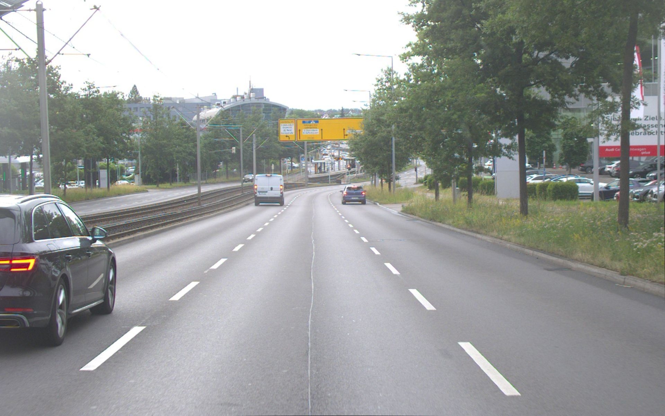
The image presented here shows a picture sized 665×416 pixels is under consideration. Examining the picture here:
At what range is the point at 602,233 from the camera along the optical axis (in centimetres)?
2520

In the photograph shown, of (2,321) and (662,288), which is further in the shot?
(662,288)

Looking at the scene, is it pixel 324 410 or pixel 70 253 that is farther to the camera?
pixel 70 253

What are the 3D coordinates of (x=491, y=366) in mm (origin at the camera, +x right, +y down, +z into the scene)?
(1376, 1375, 10105)

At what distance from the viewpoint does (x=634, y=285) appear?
1809 centimetres

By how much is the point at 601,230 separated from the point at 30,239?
18.3 meters

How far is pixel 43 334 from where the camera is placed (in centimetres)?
991

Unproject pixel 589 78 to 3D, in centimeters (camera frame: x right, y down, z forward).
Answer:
(809, -387, 3703)

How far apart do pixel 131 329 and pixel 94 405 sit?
171 inches

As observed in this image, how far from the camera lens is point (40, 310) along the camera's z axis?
32.3ft

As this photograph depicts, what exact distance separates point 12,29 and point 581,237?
21000 millimetres

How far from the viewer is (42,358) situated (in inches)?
400

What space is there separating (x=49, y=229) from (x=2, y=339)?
94 centimetres

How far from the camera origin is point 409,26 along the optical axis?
120 feet

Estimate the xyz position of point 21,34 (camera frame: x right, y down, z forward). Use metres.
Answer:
(-9.90, -5.38, 38.04)

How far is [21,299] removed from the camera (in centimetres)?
951

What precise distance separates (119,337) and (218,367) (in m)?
2.27

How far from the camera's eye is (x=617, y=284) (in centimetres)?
1820

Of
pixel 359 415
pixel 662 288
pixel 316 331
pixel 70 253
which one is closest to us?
pixel 359 415

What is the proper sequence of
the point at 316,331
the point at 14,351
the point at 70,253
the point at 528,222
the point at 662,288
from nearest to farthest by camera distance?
the point at 14,351 < the point at 70,253 < the point at 316,331 < the point at 662,288 < the point at 528,222

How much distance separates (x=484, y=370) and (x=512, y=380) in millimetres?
467

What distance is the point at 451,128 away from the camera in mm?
54985

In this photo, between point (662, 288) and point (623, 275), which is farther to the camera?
point (623, 275)
